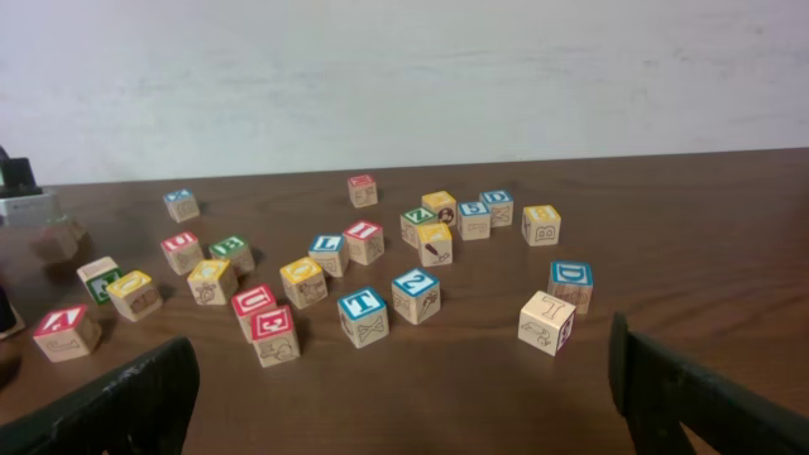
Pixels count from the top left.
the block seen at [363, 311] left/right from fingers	Left 3.0 cm
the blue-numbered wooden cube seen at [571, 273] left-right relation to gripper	Right
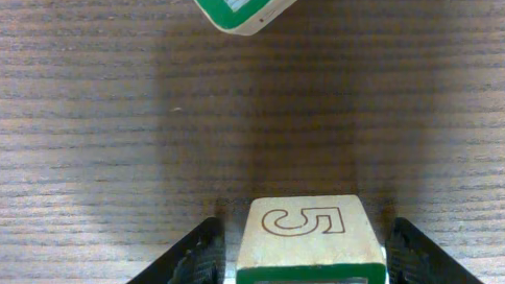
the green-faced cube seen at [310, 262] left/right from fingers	Right 0.3 cm
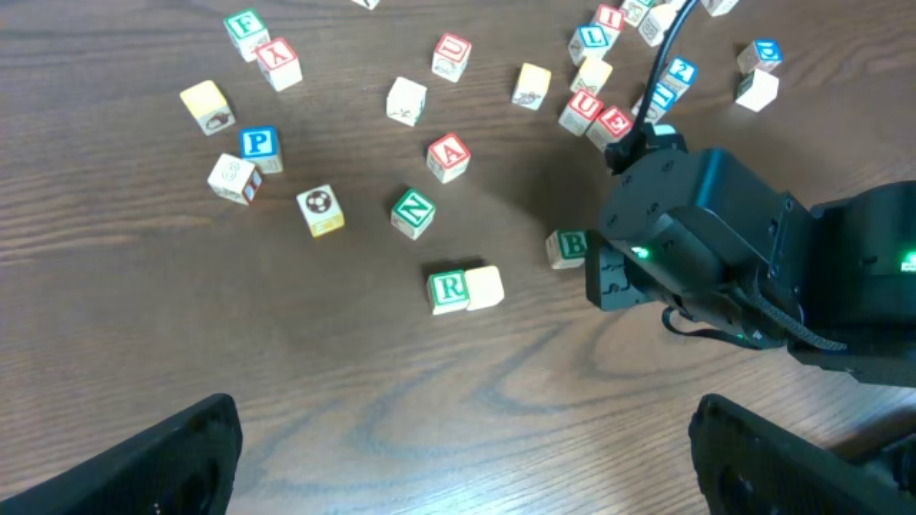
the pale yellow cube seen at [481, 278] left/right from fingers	Right 1.8 cm
